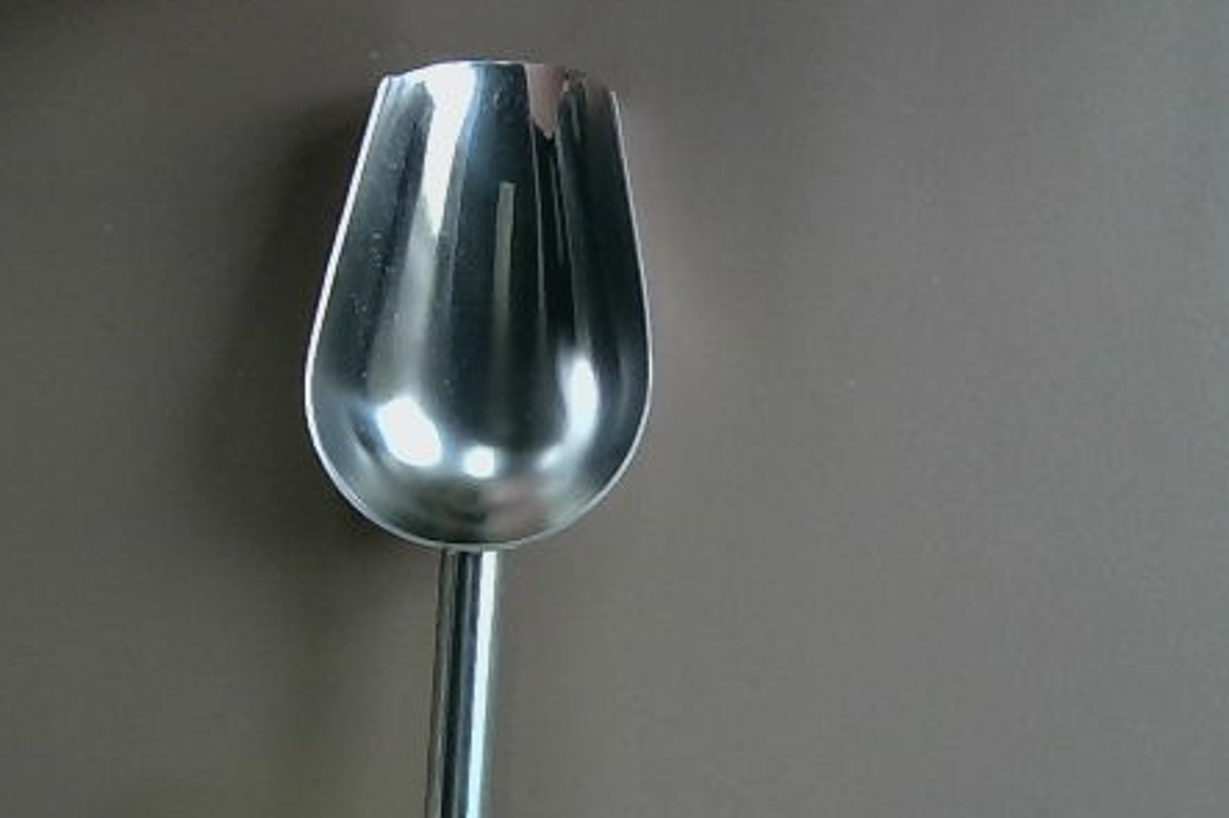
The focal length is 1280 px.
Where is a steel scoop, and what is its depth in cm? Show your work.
Location: (481, 342)
Edge pixels: (331, 479), (614, 479)
Size in pixels = 614 − 331 = 283 px
Actual size ≈ 7.8 cm
Depth = focal length × actual size / size in pixels = 1280 × 7.8 / 283 = 35.3 cm
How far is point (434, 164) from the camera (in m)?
0.377
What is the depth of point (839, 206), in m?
0.389
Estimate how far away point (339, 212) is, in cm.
39.8
